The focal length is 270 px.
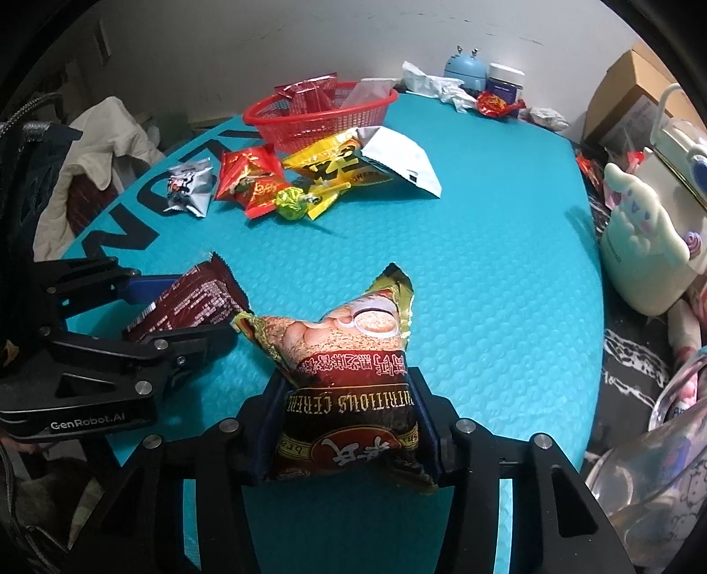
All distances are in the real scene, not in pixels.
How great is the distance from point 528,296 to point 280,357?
14.4 centimetres

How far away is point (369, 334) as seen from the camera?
0.307 ft

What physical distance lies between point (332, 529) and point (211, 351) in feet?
0.35

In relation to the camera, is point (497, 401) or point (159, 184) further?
point (159, 184)

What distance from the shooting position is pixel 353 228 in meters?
0.19

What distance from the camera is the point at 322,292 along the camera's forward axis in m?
0.16

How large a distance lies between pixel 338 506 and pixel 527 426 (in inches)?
3.78

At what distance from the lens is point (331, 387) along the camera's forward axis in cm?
7.8

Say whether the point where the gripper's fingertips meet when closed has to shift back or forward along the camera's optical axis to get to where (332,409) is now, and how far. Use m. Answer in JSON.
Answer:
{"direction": "back", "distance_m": 0.054}

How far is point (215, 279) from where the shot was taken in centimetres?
14.5

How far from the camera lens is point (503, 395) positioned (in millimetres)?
112

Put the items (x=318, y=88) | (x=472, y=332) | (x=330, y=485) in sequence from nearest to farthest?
(x=330, y=485) → (x=472, y=332) → (x=318, y=88)

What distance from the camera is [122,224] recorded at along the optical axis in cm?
25.1

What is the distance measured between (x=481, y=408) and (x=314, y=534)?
9.7 centimetres

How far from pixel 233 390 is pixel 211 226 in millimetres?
156

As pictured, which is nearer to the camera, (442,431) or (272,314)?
(442,431)

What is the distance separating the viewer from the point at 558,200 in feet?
0.62

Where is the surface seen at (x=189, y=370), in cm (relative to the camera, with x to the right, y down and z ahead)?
(-8.2, 3.6, 12.1)

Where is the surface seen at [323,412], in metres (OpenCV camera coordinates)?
(-0.007, 0.033, 0.075)

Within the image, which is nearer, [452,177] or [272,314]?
[272,314]

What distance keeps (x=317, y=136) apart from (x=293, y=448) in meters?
0.25

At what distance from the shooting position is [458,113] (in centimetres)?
33.3

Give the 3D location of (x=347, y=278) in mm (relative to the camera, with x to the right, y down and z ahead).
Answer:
(0, -14, 165)

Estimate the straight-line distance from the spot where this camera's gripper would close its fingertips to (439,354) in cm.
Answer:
4.6

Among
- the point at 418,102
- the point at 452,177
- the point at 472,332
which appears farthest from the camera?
the point at 418,102

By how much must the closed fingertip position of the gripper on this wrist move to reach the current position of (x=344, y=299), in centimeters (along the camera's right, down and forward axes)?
(-0.3, -3.8, 2.8)

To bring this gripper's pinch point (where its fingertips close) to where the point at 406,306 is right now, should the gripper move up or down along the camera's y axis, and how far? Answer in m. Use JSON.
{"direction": "up", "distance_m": 0.034}
